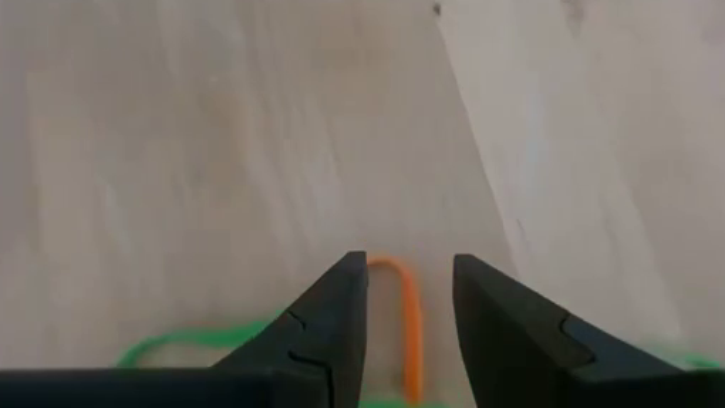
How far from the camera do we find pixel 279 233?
14.5 centimetres

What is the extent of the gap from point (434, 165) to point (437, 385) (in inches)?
2.69

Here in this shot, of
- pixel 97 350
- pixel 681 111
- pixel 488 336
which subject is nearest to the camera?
pixel 488 336

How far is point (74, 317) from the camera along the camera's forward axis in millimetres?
138

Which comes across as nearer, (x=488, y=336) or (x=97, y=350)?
(x=488, y=336)

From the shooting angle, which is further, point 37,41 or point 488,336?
point 37,41

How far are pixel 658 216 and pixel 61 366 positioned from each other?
19.2cm

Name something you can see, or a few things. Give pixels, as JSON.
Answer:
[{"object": "orange band", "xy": [401, 317]}]

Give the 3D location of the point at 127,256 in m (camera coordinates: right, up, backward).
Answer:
(-0.072, -0.016, -0.142)

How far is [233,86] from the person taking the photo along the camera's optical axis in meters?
0.15

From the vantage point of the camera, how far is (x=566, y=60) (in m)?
0.16

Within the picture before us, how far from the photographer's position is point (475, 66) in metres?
0.16

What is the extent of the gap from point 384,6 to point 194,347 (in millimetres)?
128

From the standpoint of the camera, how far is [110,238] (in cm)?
14.3

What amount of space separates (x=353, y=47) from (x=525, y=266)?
0.09 meters

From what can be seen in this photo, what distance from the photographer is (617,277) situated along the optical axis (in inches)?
5.81

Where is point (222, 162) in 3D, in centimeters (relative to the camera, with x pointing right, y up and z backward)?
(-4.5, 1.3, -14.8)

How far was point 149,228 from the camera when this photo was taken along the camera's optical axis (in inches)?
5.66
